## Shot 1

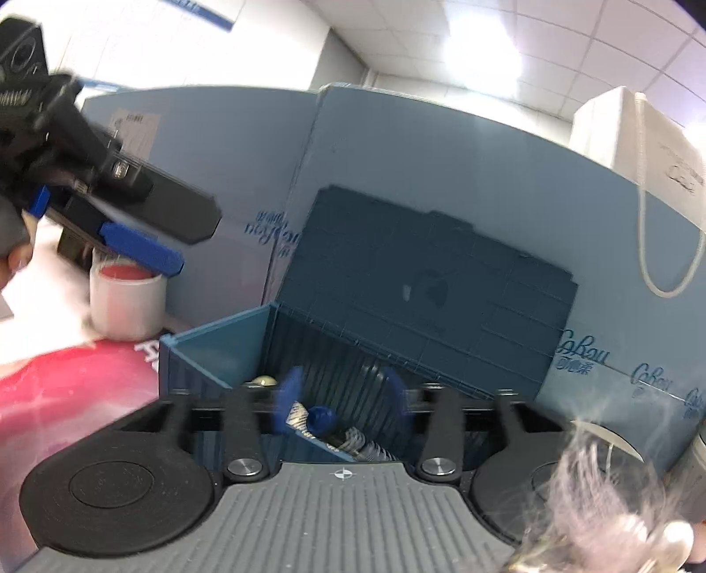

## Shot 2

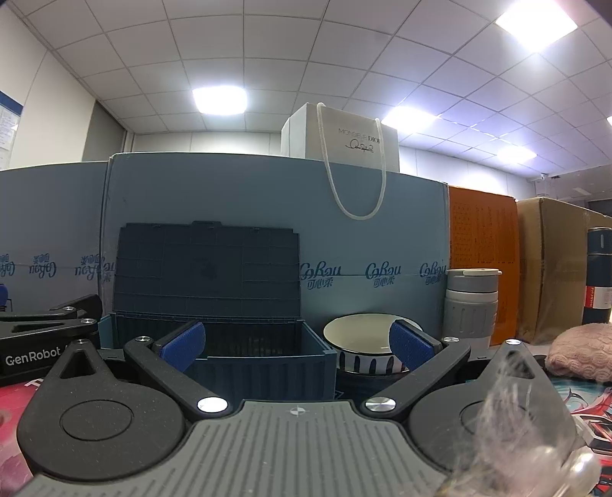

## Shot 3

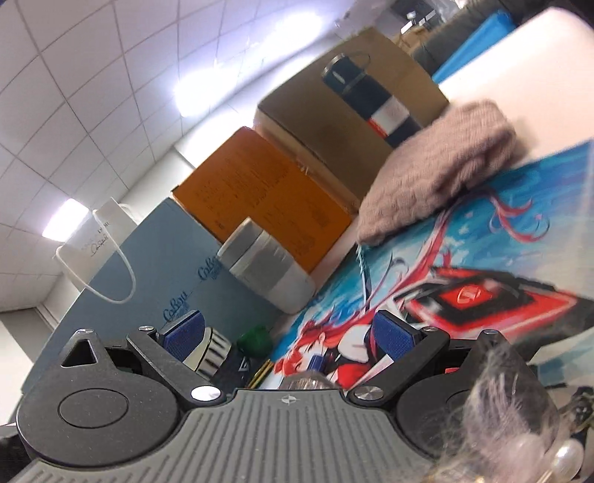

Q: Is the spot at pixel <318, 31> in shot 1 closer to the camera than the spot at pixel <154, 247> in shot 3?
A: no
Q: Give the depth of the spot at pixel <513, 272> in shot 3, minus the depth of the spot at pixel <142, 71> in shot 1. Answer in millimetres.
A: -1295 millimetres
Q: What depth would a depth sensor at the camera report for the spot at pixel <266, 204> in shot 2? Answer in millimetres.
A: 318 millimetres
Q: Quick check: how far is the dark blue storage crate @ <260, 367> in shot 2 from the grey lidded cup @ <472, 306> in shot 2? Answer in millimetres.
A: 286 millimetres
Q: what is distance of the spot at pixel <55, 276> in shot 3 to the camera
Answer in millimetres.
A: 2995 millimetres
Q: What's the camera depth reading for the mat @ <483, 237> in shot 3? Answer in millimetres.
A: 178 millimetres
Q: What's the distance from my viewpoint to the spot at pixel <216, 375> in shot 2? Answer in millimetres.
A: 174 millimetres
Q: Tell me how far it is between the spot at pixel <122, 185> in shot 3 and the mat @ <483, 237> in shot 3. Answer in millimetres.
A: 4029 millimetres
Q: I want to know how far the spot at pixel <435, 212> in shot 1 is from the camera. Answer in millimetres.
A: 218 millimetres
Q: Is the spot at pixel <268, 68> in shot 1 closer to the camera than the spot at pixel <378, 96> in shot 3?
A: no
